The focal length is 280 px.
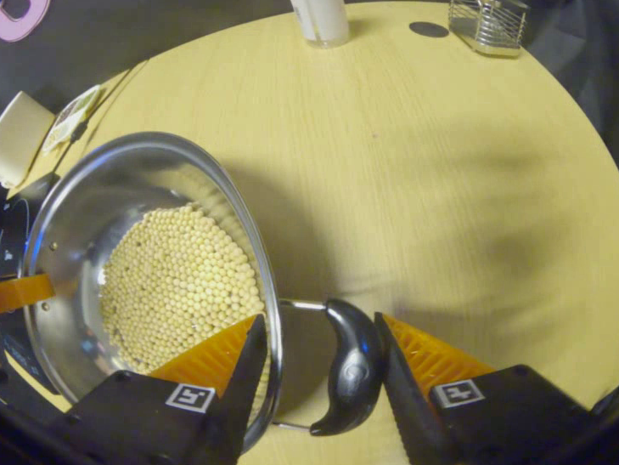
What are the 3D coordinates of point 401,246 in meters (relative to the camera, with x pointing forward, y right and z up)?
(0.180, 0.063, -0.012)

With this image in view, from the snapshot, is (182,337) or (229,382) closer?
(229,382)

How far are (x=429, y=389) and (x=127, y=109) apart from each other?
49.2 centimetres

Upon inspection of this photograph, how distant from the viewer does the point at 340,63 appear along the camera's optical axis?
250mm

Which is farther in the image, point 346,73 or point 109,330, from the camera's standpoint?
point 346,73

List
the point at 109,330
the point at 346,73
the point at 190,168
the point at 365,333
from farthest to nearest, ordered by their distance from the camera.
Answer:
the point at 346,73, the point at 109,330, the point at 190,168, the point at 365,333

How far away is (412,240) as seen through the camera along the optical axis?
0.590 feet

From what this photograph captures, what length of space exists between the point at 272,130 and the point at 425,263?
0.185m

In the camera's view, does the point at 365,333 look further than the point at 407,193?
No

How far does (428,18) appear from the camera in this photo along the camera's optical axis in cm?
25.6

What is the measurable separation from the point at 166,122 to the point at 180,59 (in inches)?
7.46

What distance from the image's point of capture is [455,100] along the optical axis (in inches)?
8.05

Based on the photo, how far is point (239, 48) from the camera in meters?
0.305

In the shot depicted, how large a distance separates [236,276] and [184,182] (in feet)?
0.286

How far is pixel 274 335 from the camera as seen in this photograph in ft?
0.372

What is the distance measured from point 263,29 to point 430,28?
259mm

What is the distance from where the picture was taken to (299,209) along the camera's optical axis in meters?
0.205

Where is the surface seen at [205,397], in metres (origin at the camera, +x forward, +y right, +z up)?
(0.067, -0.033, -0.060)

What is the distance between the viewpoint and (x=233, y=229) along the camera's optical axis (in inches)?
7.31

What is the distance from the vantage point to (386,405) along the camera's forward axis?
14.7 centimetres

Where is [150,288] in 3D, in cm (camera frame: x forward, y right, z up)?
(20.5, -13.8, -5.8)

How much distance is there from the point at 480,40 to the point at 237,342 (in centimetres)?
39.0

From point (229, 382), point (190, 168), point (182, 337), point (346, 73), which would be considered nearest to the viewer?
point (229, 382)
